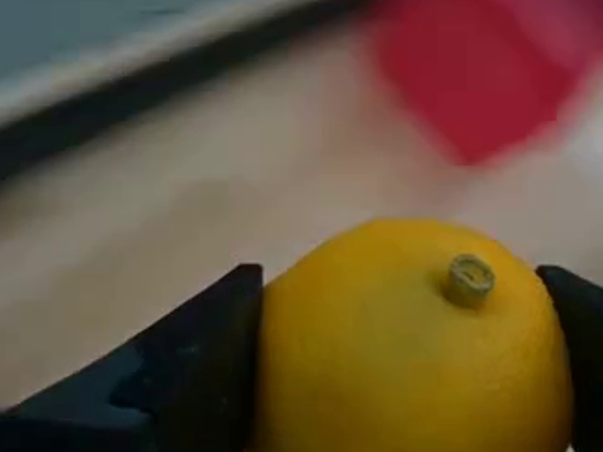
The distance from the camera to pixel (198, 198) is 0.283 m.
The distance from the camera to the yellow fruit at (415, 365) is 0.079 m.
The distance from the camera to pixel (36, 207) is 0.252 m.
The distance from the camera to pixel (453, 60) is 0.325 m.
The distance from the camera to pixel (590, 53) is 0.415 m.
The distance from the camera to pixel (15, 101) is 0.249 m.
